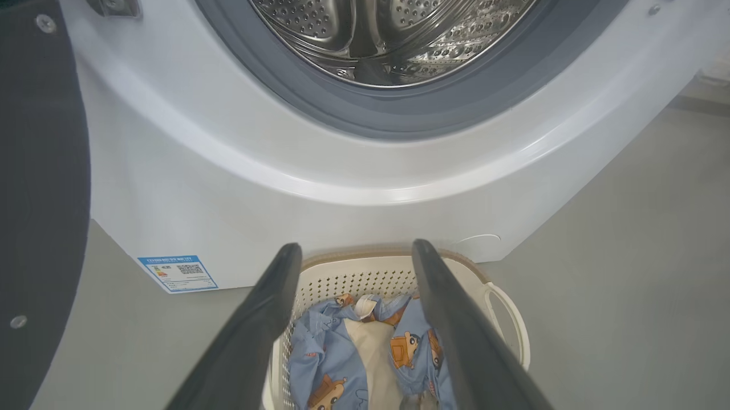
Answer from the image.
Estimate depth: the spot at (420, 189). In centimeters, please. 33.6 centimeters
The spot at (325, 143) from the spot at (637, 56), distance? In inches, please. 11.6 inches
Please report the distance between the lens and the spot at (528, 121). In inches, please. 11.4 inches
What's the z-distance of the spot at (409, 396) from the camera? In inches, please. 14.0 inches
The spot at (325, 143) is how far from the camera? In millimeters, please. 259 millimeters
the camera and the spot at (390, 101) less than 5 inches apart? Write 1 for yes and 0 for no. 0
